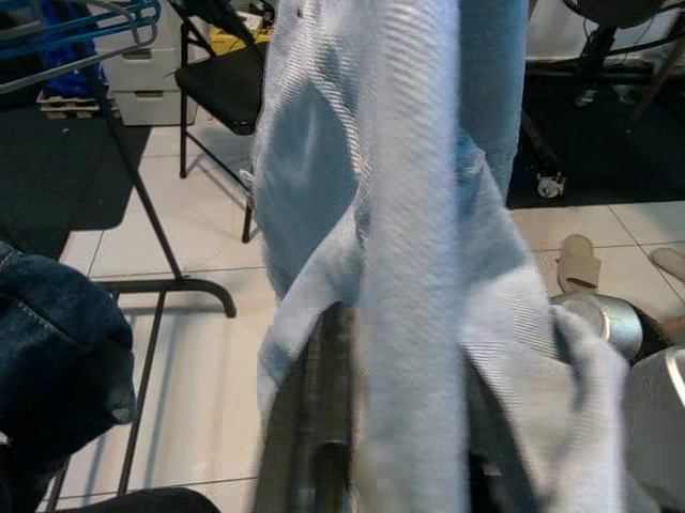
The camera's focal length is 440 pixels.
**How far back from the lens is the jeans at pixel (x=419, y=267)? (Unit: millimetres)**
63 millimetres

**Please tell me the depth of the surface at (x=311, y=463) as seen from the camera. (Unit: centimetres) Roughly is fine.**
6 centimetres

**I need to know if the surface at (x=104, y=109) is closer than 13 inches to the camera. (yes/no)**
No

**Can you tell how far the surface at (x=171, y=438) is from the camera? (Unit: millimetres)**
874 millimetres

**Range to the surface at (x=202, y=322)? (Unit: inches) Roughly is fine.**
41 inches

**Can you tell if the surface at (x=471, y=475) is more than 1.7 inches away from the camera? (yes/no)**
Yes

